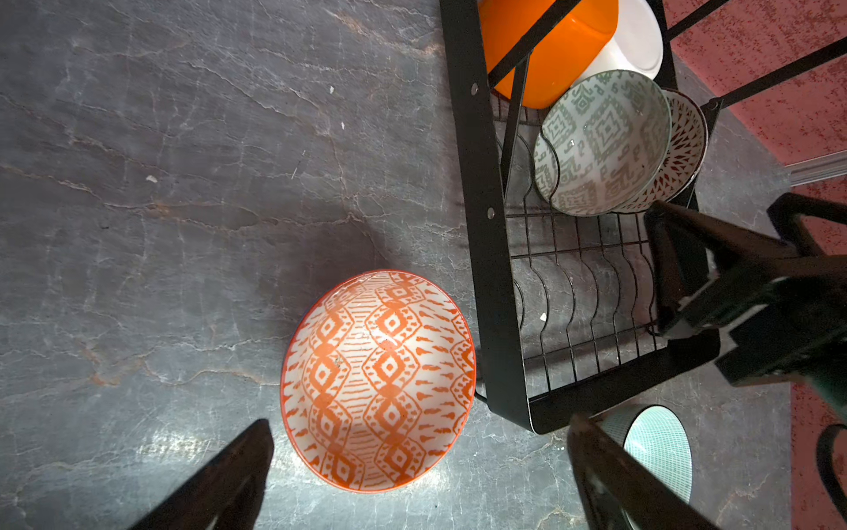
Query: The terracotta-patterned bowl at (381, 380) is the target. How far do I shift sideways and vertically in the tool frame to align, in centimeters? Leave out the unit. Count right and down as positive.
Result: -2.6, 8.2
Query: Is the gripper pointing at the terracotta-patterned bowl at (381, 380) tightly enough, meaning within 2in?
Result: No
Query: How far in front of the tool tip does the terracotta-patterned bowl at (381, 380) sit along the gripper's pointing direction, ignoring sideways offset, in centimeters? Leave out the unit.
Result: 9.8
